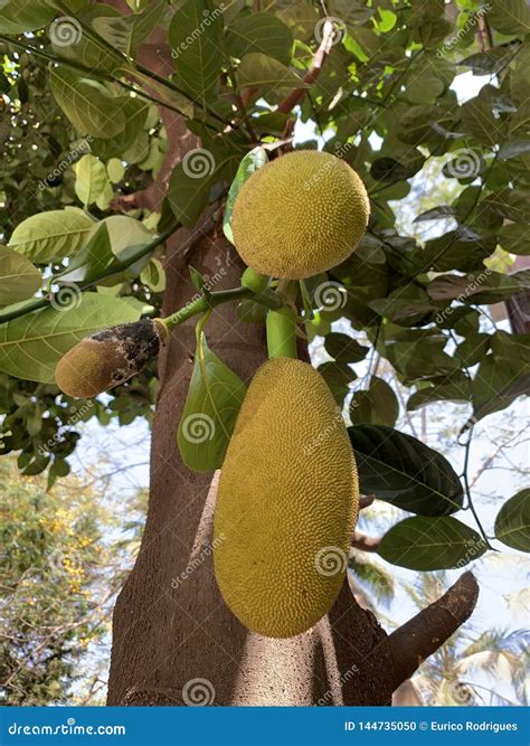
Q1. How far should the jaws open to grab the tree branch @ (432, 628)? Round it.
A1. 2 inches.

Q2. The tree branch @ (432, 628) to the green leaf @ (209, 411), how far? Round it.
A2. 20 inches.

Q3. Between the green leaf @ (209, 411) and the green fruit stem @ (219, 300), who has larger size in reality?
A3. The green leaf.

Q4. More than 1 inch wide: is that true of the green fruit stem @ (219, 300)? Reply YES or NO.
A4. NO.

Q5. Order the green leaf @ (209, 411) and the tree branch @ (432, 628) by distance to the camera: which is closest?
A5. The green leaf.

